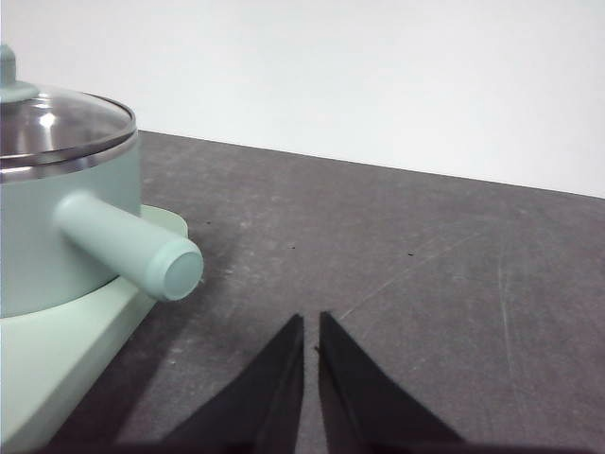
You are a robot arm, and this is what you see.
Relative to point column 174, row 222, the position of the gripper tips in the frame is lower.
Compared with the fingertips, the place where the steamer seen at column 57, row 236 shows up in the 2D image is higher.
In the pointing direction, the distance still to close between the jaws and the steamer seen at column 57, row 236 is 109 mm.
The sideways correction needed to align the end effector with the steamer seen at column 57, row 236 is 137 mm left.
